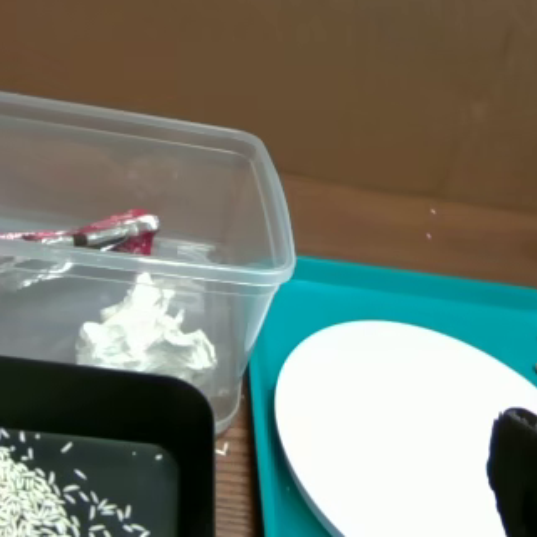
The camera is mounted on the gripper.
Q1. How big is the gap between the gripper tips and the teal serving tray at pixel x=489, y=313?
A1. around 418 millimetres

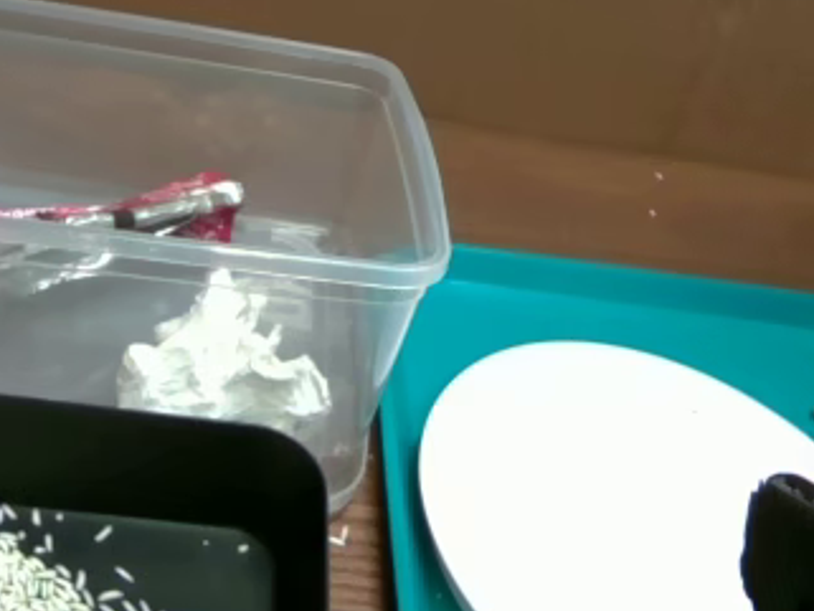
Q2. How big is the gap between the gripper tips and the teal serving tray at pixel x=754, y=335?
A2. around 418 millimetres

